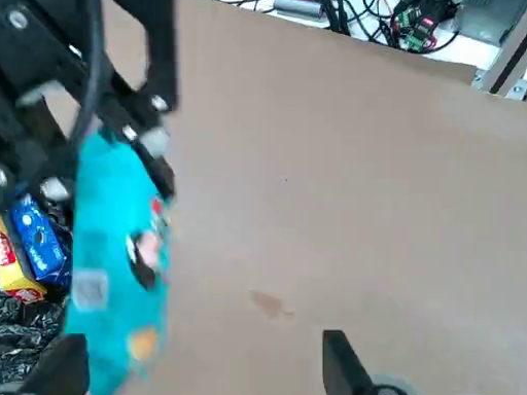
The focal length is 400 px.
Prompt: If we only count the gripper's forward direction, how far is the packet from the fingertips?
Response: To be level with the packet, the gripper must still advance 18 millimetres.

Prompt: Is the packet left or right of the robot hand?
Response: Horizontally, the packet is offset from the gripper to the left.

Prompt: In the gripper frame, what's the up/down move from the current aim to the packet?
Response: The TCP, moving up or down in the tool frame to center on the packet, needs to go 22 millimetres up.

